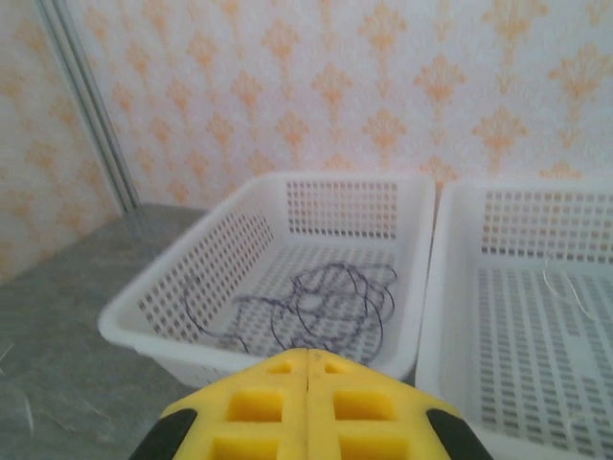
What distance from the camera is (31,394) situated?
389 millimetres

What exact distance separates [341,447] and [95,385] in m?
0.426

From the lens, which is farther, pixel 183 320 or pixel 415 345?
pixel 183 320

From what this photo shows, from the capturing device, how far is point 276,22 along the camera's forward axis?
503 millimetres

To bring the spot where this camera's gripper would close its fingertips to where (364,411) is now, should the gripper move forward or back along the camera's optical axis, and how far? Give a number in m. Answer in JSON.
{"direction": "back", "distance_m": 0.021}

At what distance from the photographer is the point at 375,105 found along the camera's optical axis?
1.634ft

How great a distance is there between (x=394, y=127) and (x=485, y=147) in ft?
0.383

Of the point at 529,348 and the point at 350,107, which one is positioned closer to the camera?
the point at 529,348

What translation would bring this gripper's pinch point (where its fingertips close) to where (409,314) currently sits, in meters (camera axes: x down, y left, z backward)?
(0.030, -0.073, -0.182)

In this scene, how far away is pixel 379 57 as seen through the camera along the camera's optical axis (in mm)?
467

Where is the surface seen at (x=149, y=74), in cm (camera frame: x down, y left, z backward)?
(-26.3, 27.7, -64.2)

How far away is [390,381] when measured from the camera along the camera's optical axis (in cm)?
7.3

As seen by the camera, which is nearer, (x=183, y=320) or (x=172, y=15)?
(x=183, y=320)

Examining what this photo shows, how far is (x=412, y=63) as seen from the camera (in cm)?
45.4

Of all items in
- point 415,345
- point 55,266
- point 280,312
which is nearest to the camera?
point 415,345

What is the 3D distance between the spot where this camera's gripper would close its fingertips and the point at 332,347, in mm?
306

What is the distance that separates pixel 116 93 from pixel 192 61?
0.209m

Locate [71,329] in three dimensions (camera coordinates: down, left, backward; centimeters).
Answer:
(13.0, 30.5, -47.3)

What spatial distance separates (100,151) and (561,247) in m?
0.810

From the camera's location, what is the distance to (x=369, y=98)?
0.497 m

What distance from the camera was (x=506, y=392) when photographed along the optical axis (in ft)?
1.039

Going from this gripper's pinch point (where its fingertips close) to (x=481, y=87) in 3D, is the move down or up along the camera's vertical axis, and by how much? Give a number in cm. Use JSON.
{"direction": "up", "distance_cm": 19.8}

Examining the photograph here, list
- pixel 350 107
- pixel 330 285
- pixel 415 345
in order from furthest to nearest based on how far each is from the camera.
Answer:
pixel 350 107, pixel 330 285, pixel 415 345

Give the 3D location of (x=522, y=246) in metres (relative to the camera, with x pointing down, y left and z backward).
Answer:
(0.024, -0.261, -0.457)

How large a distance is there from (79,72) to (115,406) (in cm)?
60.8

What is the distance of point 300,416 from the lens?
62 mm

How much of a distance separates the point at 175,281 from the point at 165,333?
5.4cm
